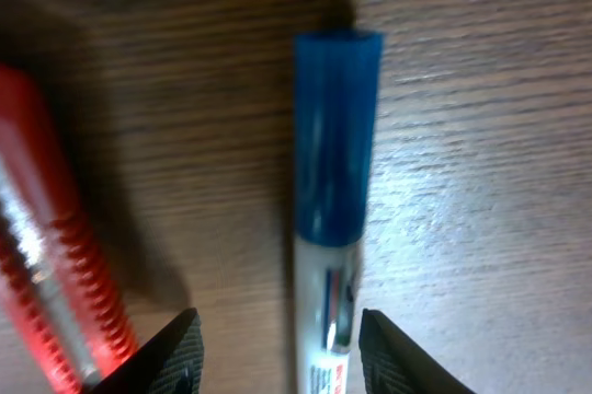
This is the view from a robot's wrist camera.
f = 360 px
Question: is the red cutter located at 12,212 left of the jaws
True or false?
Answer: true

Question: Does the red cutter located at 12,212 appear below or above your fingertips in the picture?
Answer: In the picture, the red cutter located at 12,212 is above the fingertips.

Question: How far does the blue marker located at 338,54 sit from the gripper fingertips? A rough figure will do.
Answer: About 7 centimeters from the blue marker located at 338,54.

